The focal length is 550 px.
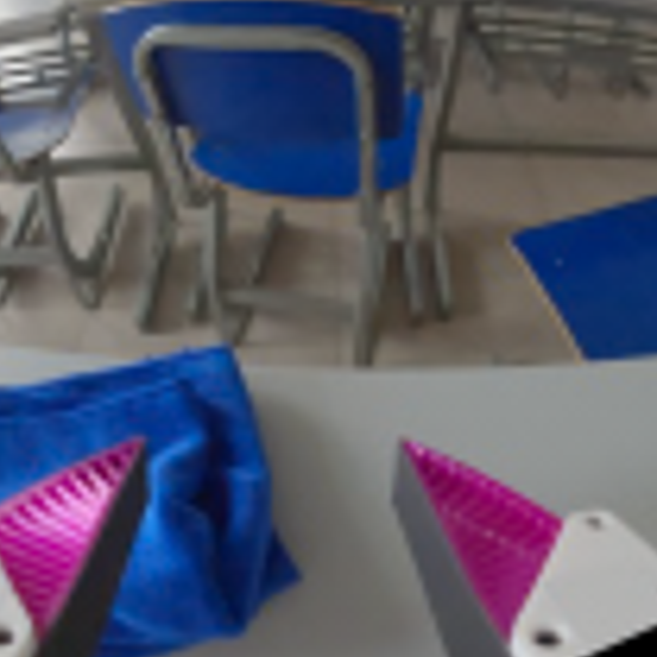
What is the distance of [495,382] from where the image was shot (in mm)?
292

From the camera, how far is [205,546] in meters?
0.187

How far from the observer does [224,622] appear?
183 millimetres

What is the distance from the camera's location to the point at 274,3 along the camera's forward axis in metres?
0.525

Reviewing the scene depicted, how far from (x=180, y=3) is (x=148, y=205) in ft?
3.497

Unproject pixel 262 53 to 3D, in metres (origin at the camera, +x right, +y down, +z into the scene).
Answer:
(-0.074, -0.319, 0.587)

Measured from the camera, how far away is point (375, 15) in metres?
0.520

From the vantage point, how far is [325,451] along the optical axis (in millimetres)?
271

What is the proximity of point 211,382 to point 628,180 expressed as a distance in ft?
5.895

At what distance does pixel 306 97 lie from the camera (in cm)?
64.5

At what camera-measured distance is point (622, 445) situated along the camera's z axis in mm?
264

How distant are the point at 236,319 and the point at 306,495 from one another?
104.6cm

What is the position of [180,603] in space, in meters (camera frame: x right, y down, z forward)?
(-0.050, 0.102, 0.177)

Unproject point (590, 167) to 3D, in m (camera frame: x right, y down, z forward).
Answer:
(0.893, -0.501, 1.650)

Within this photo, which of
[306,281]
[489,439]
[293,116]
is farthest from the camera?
[306,281]

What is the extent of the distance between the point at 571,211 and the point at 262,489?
1.556 meters

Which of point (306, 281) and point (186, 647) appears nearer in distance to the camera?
point (186, 647)

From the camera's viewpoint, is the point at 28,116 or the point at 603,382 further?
the point at 28,116

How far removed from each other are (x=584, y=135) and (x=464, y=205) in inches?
25.14

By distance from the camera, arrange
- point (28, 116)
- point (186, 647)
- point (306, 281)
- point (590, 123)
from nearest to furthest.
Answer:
point (186, 647) → point (28, 116) → point (306, 281) → point (590, 123)

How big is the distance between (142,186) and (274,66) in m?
1.126

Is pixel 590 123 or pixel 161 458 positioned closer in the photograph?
pixel 161 458

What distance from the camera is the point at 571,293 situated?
750mm
